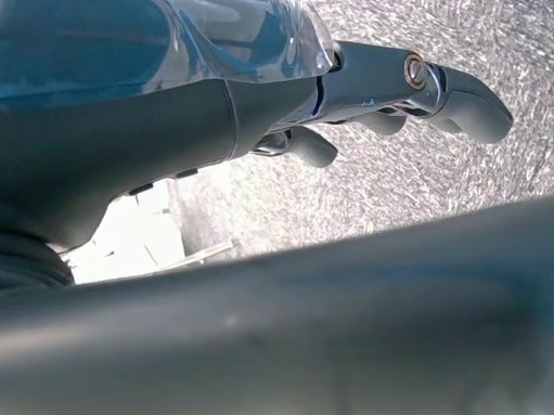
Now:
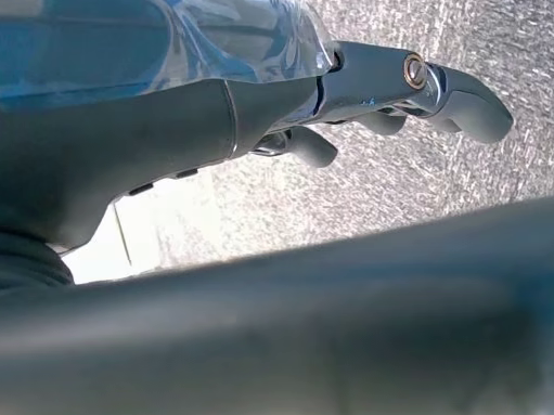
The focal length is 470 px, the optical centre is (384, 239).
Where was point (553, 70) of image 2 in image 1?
out of view
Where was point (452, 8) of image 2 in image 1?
out of view
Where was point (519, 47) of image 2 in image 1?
out of view
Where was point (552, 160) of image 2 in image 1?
out of view
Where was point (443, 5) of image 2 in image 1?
out of view
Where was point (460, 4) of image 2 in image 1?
out of view
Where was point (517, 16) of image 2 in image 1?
out of view
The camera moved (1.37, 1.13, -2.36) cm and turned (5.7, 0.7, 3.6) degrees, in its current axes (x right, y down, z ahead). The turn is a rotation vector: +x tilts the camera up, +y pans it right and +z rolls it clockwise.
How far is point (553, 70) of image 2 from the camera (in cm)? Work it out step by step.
Match in image 1: out of view, so can't triangulate
Depth ≈ 56.5 cm
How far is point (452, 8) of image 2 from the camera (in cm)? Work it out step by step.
Match in image 1: out of view, so can't triangulate
Depth ≈ 63.9 cm
